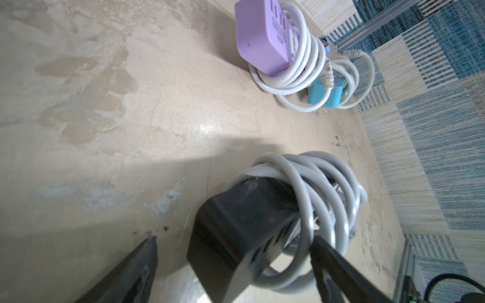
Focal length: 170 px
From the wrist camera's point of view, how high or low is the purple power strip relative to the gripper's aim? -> 0.101 meters up
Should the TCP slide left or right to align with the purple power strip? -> right
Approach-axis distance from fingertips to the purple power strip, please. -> approx. 0.102 meters
